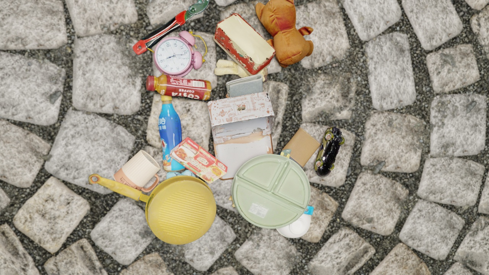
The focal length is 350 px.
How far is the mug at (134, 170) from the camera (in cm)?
100.9
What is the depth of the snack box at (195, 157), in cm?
98.0
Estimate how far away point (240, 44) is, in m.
0.931
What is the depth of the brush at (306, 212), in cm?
104.9
